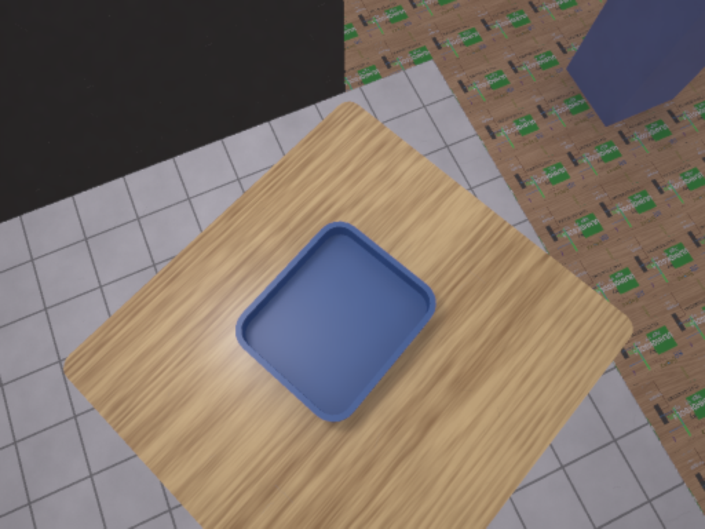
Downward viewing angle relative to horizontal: 72 degrees
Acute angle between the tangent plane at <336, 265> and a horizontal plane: 0 degrees
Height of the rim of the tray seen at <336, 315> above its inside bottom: 2.1 centimeters
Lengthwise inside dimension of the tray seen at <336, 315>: 14.2 centimeters
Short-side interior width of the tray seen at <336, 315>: 12.1 centimeters
